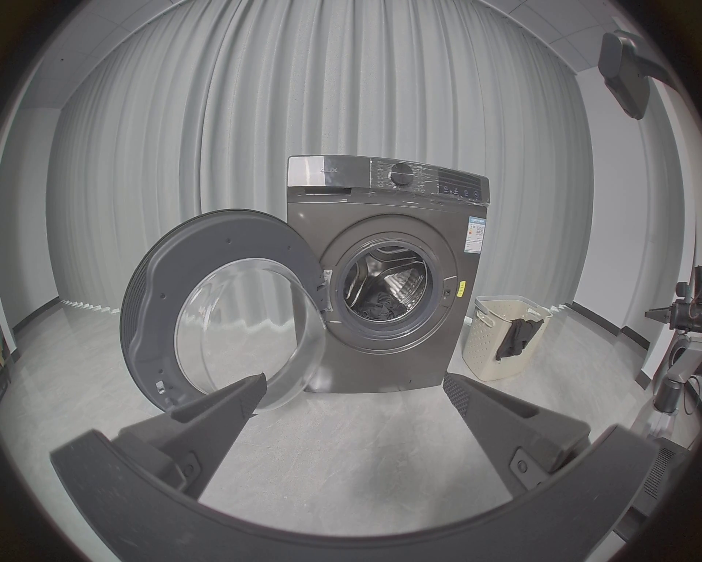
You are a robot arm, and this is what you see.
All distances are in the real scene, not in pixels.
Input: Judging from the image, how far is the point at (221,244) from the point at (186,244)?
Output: 0.056 meters
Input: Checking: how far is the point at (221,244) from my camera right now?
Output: 0.263 meters
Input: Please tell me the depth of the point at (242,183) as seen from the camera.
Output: 0.878 meters
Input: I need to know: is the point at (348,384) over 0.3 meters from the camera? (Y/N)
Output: Y
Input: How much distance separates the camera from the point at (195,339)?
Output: 0.244 meters
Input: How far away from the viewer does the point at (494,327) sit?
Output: 0.681 meters
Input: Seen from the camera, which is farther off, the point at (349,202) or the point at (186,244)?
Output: the point at (349,202)
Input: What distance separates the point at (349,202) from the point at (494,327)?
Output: 0.769 meters
